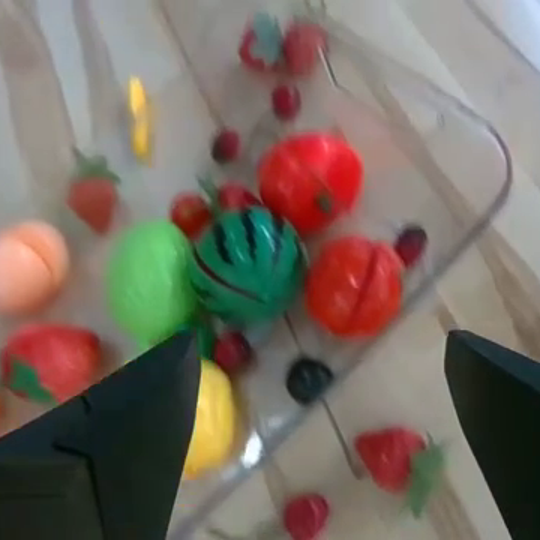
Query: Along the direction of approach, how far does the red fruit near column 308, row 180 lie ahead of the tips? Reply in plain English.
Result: The red fruit near column 308, row 180 is 16.7 cm ahead.
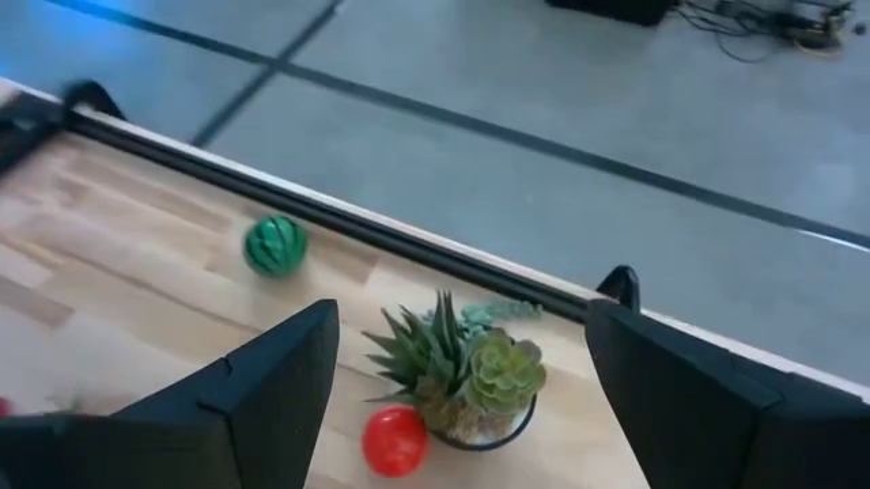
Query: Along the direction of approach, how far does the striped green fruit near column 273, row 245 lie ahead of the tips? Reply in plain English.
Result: The striped green fruit near column 273, row 245 is 29.7 cm ahead.
